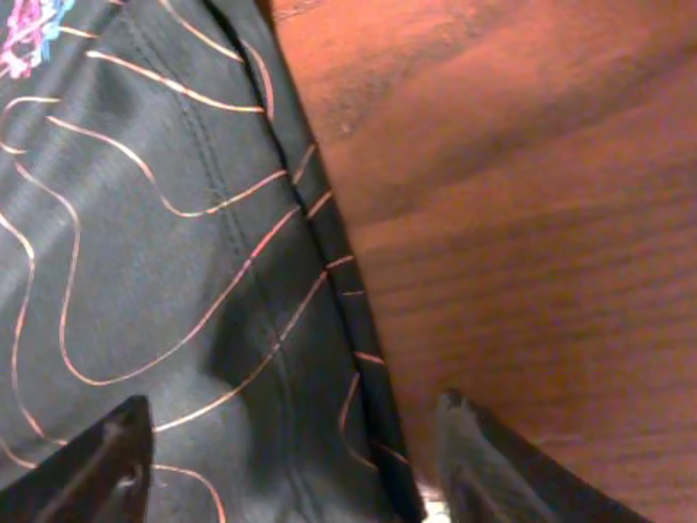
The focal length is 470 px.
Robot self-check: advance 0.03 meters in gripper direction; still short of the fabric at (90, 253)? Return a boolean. true
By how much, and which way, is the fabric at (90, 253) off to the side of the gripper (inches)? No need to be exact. Best guess: 2 inches left.
